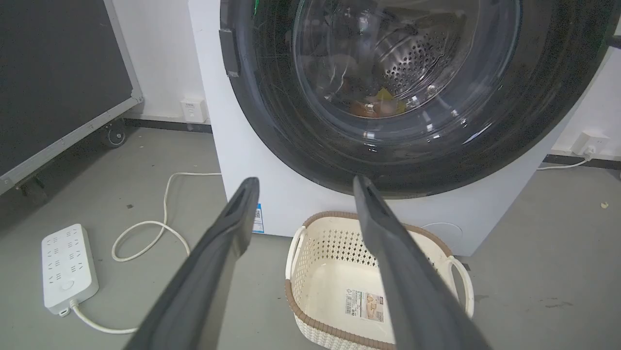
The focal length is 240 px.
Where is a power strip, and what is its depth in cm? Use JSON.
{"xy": [70, 277], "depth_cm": 51.3}
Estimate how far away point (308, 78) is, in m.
0.392
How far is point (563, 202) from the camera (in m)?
0.793
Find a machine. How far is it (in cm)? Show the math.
Pixel: (415, 94)
Opposite edges: (212, 127), (563, 127)
Size in the image = 563 - 212 = 351 px
Actual size ≈ 60.2 cm
Distance = focal length * actual size / size in the image = 240 * 60.2 / 351 = 41.2 cm
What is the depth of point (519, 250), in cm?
64.0
